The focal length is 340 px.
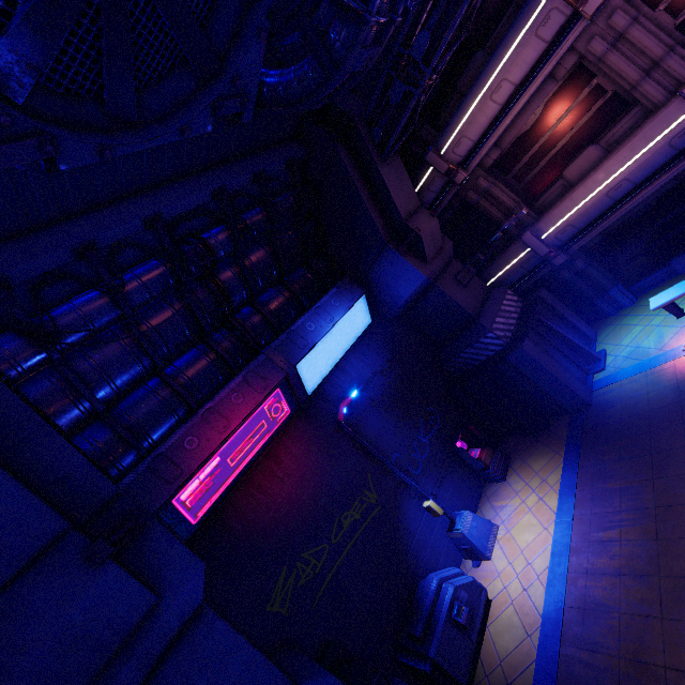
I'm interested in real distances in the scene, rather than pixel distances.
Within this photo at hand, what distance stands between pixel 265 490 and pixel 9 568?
5733mm

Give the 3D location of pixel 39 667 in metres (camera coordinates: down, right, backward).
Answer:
(3.80, -3.55, -4.01)

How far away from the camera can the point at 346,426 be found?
10516mm

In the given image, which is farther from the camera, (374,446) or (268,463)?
(374,446)

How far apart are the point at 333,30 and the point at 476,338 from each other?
31.2 feet

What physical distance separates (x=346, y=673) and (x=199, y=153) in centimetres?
1200

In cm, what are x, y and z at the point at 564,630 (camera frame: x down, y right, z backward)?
(580, 446, -688)

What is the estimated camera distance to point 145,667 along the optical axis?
4.80 meters

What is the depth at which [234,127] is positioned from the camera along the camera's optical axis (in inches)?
336

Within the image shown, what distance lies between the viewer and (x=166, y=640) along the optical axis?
16.5 ft

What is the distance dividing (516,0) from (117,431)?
15730mm

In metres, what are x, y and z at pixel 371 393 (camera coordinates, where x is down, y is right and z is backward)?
(1.84, 1.06, -12.38)

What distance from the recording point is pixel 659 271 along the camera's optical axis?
1191 centimetres

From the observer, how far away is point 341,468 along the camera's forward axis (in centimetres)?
1056

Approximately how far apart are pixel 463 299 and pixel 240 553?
10.4m

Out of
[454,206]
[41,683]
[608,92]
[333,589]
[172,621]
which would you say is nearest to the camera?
[41,683]

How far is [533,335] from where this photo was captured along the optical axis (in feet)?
38.2

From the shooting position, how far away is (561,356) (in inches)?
460

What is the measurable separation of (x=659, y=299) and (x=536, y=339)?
3.48m

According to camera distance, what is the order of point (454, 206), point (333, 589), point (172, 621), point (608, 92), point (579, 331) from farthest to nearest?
point (454, 206) → point (579, 331) → point (608, 92) → point (333, 589) → point (172, 621)

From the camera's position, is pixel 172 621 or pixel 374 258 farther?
pixel 374 258

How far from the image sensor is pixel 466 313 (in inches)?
480
